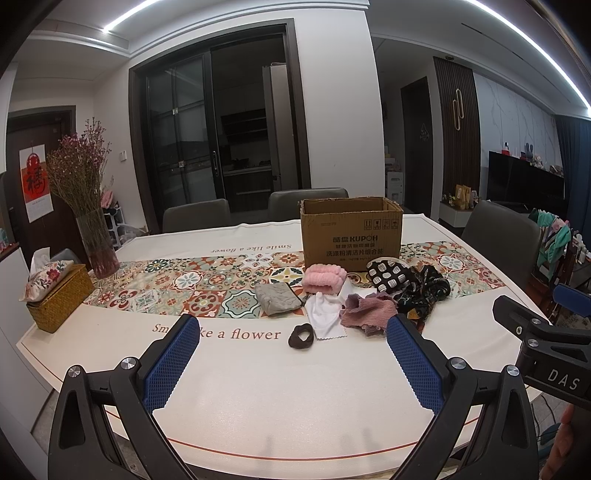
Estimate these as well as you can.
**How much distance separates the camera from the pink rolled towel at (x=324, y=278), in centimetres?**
It's about 45.3 cm away.

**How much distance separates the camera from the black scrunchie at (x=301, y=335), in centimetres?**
Close to 37.3 cm.

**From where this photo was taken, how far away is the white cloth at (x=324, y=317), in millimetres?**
About 403 mm.

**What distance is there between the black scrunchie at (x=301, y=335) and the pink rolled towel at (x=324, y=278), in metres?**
Somewhere around 0.130 m.

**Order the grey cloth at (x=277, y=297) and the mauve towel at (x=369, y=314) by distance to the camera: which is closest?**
The mauve towel.

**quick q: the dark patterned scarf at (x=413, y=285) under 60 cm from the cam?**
yes

